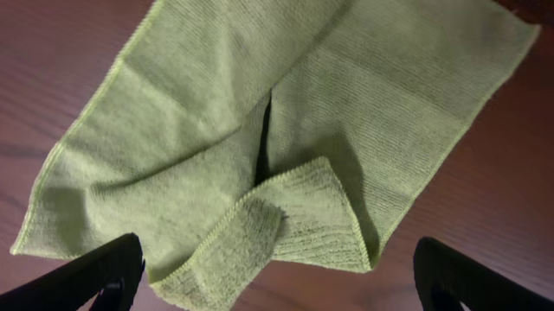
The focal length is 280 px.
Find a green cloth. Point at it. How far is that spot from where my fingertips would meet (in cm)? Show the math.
Where the fingertips would meet: pixel (273, 257), depth ≈ 9.5 cm
Green cloth: pixel (377, 72), depth ≈ 17.8 cm
Ahead = object depth - fingertip depth = 17.8 - 9.5 = 8.3 cm
Right of the fingertips ≈ 6.6 cm
Down from the fingertips ≈ -8.7 cm
Straight-line distance = sqrt(ahead^2 + right^2 + down^2) = sqrt(8.3^2 + 6.6^2 + (-8.7)^2) = 13.7 cm
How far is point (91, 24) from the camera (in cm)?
17.5
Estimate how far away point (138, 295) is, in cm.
24.2
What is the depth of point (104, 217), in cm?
21.8
